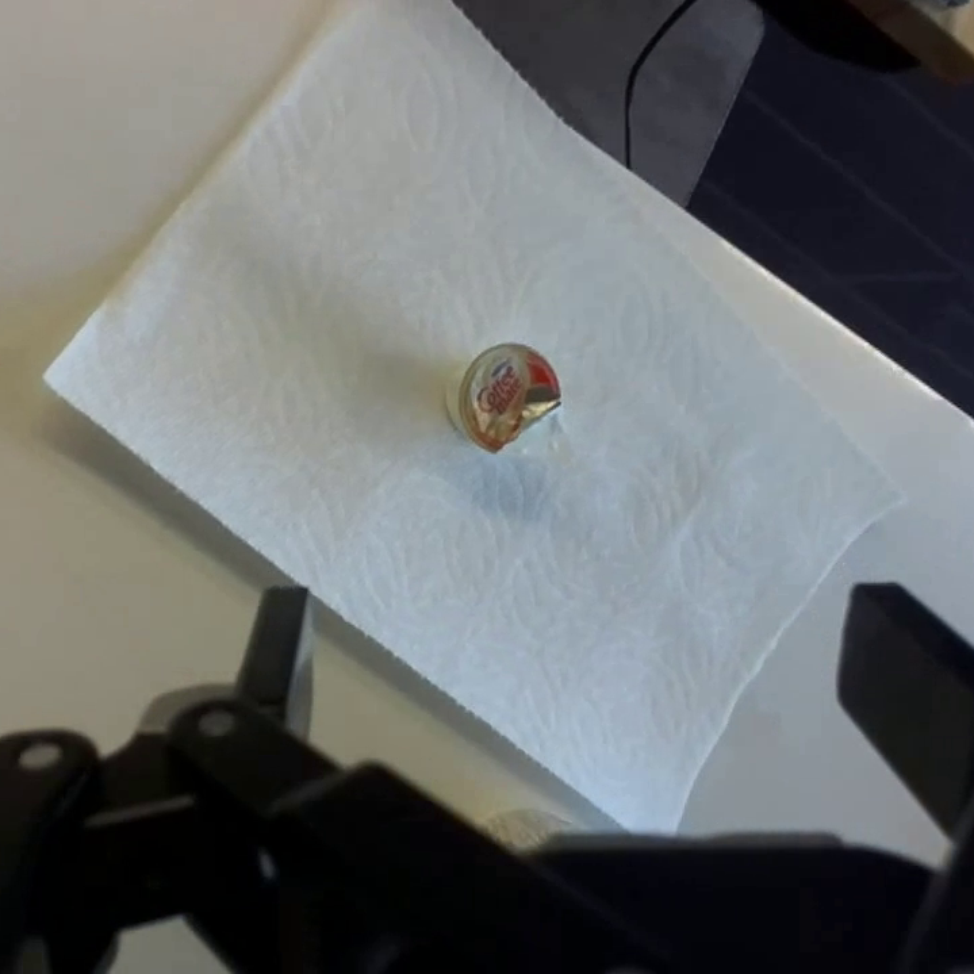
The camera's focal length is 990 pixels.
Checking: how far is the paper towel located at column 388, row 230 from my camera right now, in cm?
32.4 cm
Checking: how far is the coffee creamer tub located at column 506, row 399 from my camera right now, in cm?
31.6 cm
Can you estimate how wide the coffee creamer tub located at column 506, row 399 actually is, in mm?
36 mm
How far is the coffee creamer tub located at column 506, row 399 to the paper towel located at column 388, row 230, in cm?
6.8 cm
